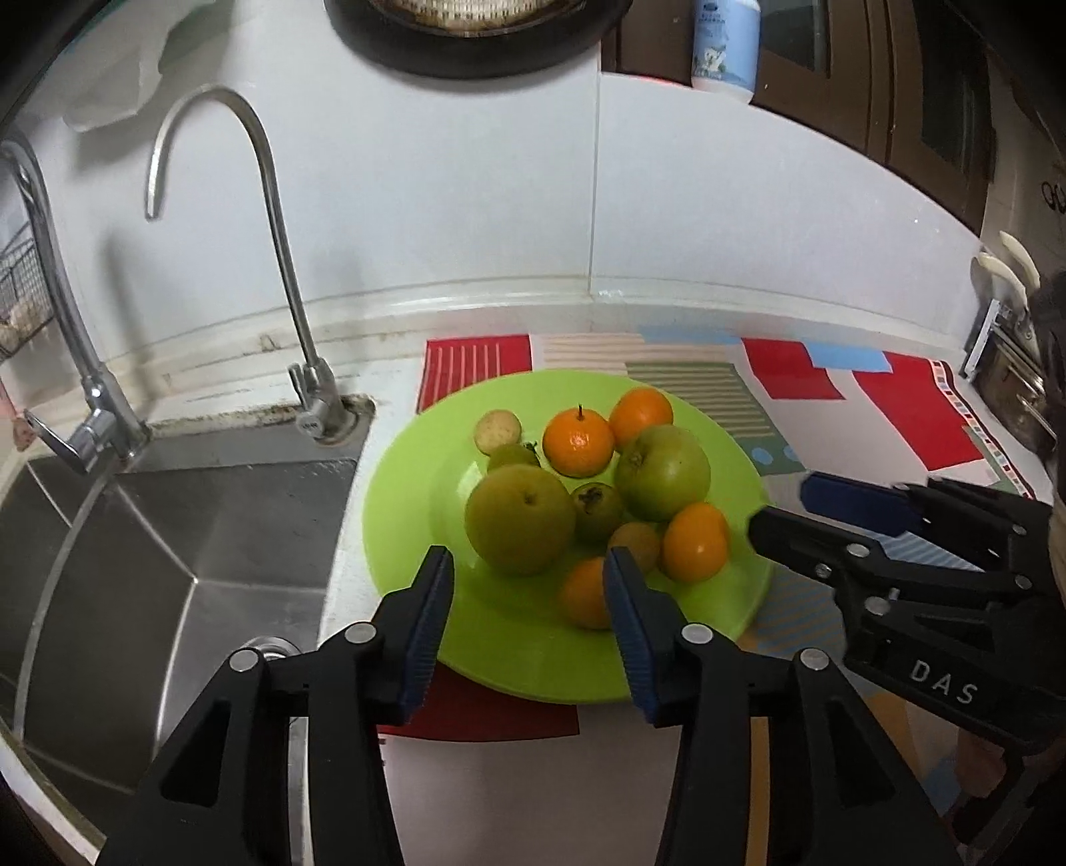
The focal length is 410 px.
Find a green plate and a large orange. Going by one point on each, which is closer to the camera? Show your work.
Green plate: at (508, 639), depth ≈ 15.8 cm
Large orange: at (579, 440), depth ≈ 21.9 cm
Compare the depths: 15.8 < 21.9
Closer to the camera: green plate
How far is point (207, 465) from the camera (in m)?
0.28
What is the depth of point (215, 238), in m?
0.26
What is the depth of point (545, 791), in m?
0.12
